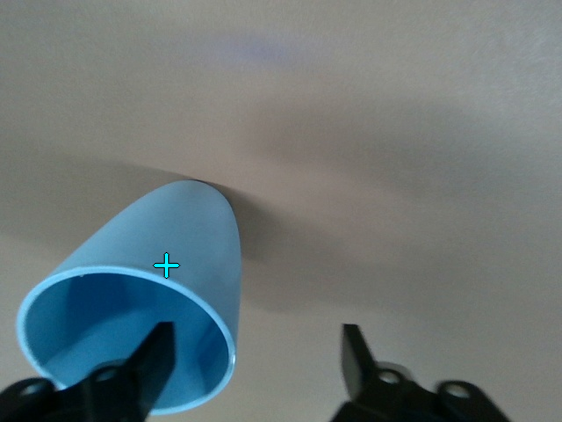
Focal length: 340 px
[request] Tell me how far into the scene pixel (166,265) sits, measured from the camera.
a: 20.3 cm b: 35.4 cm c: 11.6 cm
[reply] c
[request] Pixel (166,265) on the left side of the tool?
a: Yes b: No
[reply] a
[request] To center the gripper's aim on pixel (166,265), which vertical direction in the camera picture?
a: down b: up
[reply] b
